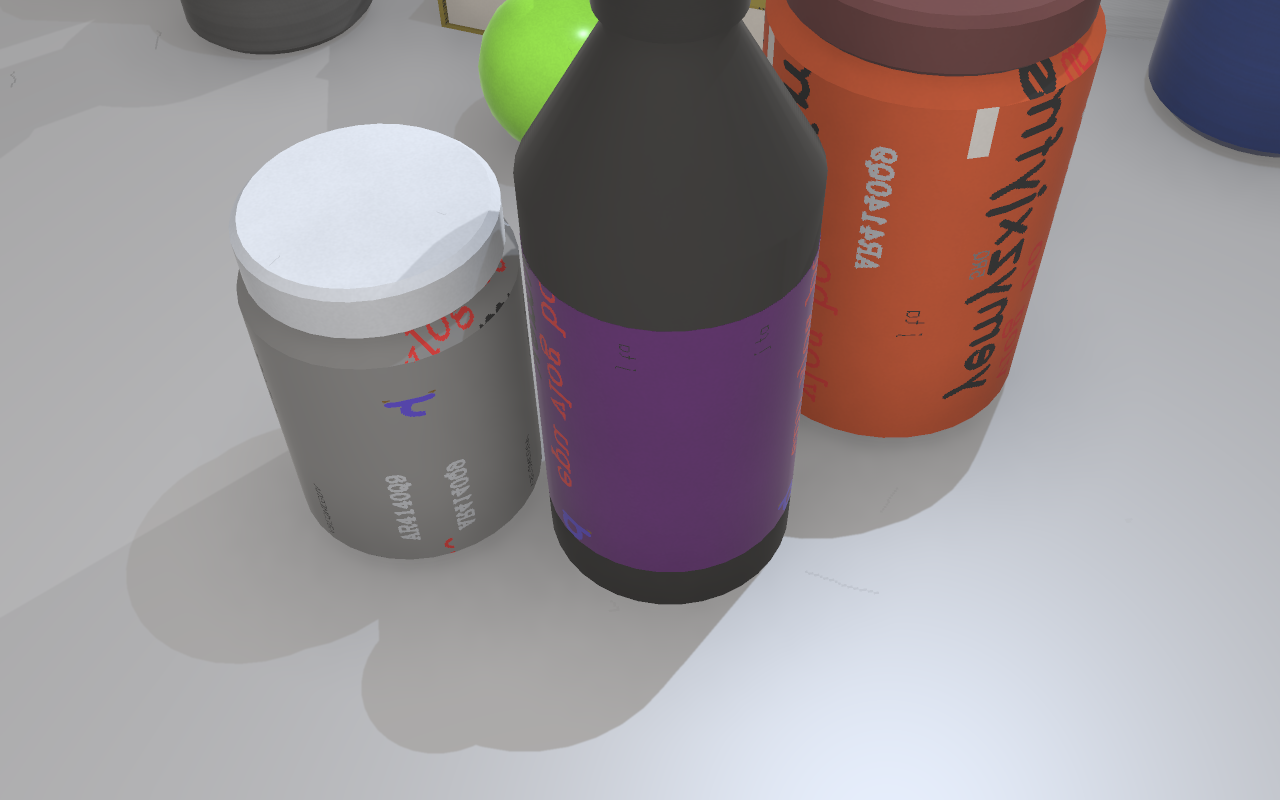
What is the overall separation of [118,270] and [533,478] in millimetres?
171

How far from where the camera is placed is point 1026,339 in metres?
0.400

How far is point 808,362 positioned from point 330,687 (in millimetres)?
151

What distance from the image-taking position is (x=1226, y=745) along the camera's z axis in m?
0.311

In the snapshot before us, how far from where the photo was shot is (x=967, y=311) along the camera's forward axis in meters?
0.333

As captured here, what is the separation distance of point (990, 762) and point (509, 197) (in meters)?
0.245

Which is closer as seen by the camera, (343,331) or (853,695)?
(343,331)

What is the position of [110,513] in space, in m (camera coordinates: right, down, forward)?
(-0.146, 0.031, 0.362)

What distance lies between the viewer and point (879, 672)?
12.79 inches

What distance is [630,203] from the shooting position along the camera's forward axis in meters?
0.248

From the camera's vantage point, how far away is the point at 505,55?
0.426 meters

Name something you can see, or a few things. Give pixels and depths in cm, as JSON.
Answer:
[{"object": "jar", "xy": [391, 336], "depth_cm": 28.8}]

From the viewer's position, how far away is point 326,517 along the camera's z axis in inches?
13.44

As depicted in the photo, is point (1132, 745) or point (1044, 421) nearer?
point (1132, 745)

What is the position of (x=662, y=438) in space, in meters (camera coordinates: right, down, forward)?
(0.005, 0.009, 0.288)

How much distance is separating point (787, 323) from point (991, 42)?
7.3 cm

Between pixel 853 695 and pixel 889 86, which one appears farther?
pixel 853 695

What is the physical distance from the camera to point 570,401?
29.3cm
